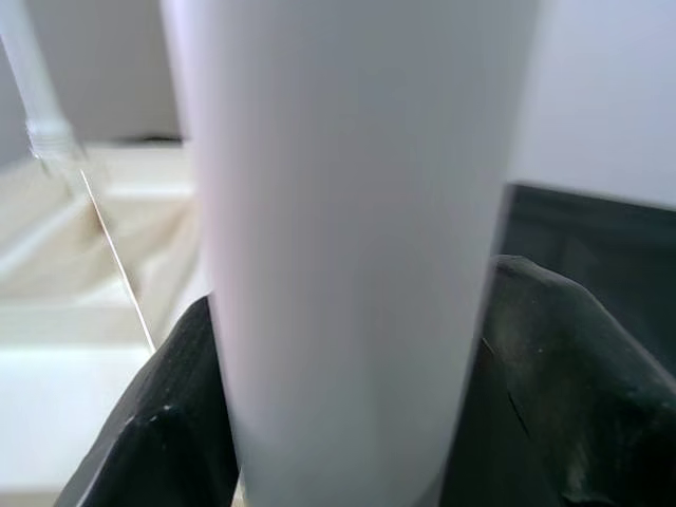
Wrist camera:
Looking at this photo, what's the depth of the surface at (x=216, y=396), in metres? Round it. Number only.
0.06
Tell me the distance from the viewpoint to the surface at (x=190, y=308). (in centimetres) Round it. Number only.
7
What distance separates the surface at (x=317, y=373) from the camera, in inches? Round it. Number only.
2
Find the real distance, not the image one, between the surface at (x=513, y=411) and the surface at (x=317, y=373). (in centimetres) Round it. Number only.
4
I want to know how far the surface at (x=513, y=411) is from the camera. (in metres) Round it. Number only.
0.07
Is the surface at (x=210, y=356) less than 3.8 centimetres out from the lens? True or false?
false
